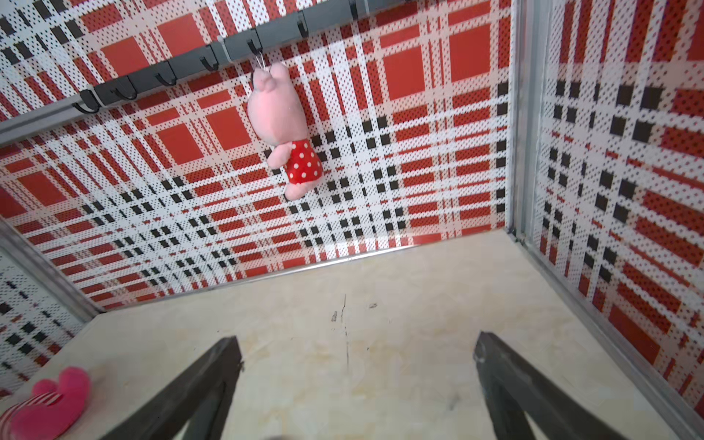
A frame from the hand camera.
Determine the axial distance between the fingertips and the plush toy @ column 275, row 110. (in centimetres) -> approx. 35 cm
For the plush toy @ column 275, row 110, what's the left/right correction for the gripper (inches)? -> left by 5 in
